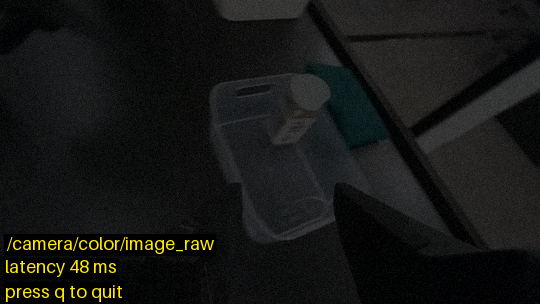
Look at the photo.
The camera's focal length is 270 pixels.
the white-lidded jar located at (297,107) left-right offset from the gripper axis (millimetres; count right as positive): 27
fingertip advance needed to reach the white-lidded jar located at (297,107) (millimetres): 243
